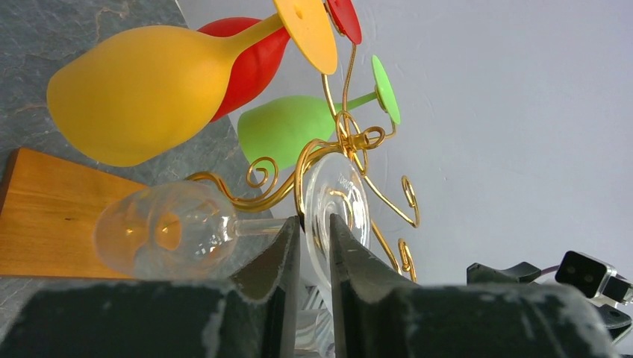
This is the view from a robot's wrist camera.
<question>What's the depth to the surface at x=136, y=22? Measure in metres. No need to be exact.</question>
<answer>0.50</answer>
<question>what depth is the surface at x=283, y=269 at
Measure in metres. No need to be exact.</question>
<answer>0.08</answer>
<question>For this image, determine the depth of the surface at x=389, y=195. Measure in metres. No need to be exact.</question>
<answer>0.67</answer>
